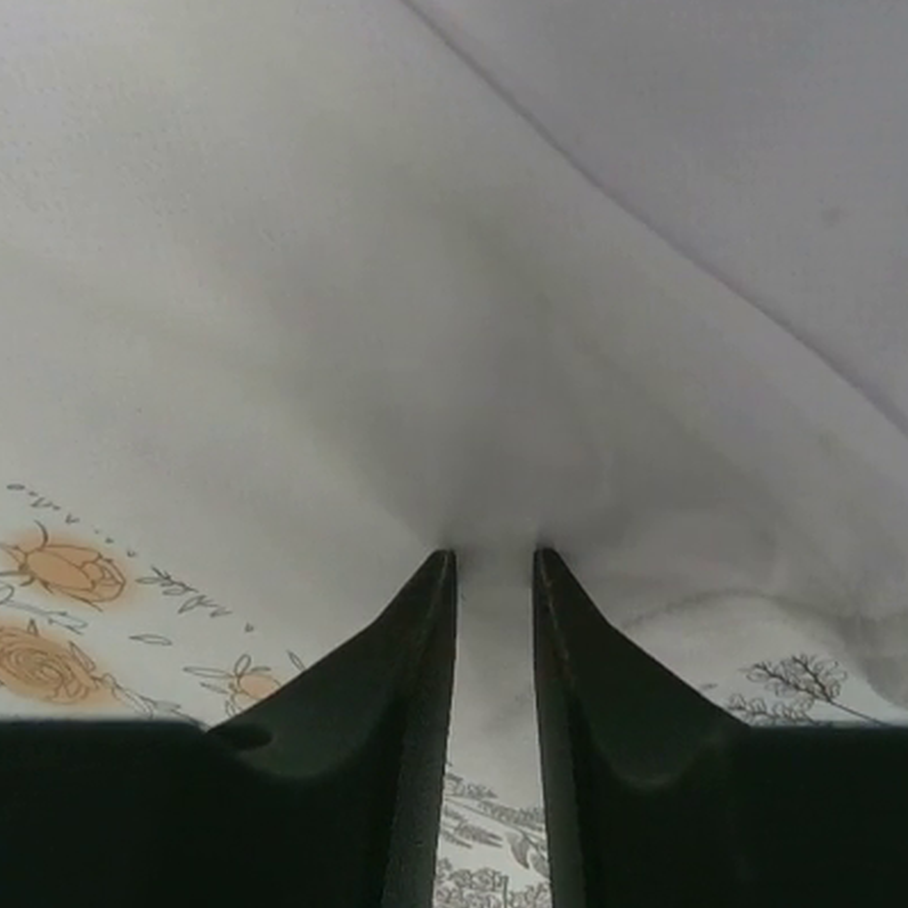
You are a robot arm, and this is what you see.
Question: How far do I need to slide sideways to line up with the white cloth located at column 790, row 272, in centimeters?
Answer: right by 3.7 centimeters

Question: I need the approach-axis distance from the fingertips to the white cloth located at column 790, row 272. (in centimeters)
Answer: 0.7 centimeters

